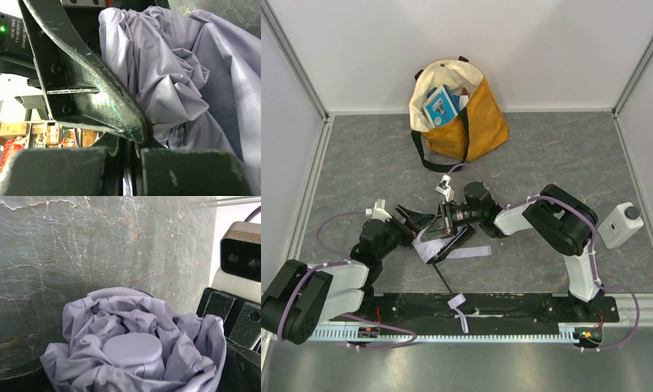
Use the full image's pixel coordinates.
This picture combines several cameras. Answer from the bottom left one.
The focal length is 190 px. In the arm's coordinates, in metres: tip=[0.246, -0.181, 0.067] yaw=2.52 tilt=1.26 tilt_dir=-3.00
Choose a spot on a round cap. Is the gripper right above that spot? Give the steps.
Round cap: at (133, 348)
Spot straight below the gripper: (90, 329)
Offset right in the image: about -0.059 m (as if seen from straight overhead; perspective puts the point's pixel right of the landing spot)
Offset up in the image: about 0.012 m (as if seen from straight overhead; perspective puts the point's pixel below the landing spot)
Image right, in the arm's axes = (cos(yaw), sin(yaw)) = (cos(2.52), sin(2.52)) = (-0.813, 0.582)
Image up, in the arm's axes = (-sin(yaw), cos(yaw)) = (-0.582, -0.813)
Move = offset right * image right + offset up * image up = -0.059 * (-0.813, 0.582) + 0.012 * (-0.582, -0.813) = (0.041, -0.044) m
Target = tip + move = (0.246, -0.181) + (0.041, -0.044) = (0.287, -0.225) m
Length of the move = sqrt(0.041^2 + (-0.044)^2) = 0.060 m
Lined up (within 0.02 m)? 0.060 >= 0.02, so no
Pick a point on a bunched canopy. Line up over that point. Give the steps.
Bunched canopy: at (141, 389)
Spot straight below the gripper: (90, 329)
Offset right in the image: about -0.071 m (as if seen from straight overhead; perspective puts the point's pixel right of the landing spot)
Offset up in the image: about 0.002 m
Image right, in the arm's axes = (cos(yaw), sin(yaw)) = (cos(2.52), sin(2.52)) = (-0.813, 0.582)
Image up, in the arm's axes = (-sin(yaw), cos(yaw)) = (-0.582, -0.813)
Move = offset right * image right + offset up * image up = -0.071 * (-0.813, 0.582) + 0.002 * (-0.582, -0.813) = (0.057, -0.043) m
Target = tip + move = (0.246, -0.181) + (0.057, -0.043) = (0.303, -0.224) m
Length of the move = sqrt(0.057^2 + (-0.043)^2) = 0.071 m
Lined up to begin with (within 0.02 m)? 0.071 >= 0.02, so no
